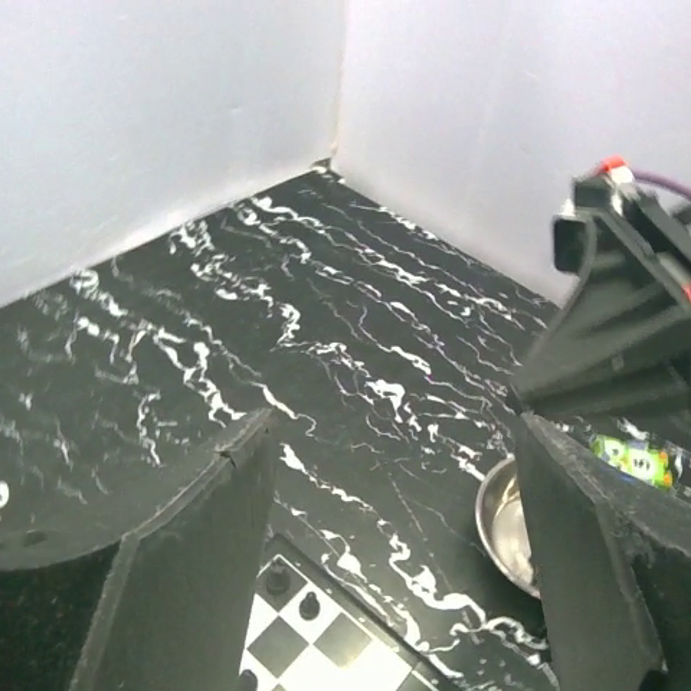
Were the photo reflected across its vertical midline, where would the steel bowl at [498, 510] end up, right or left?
left
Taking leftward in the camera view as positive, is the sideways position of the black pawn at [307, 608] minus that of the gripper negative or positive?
positive
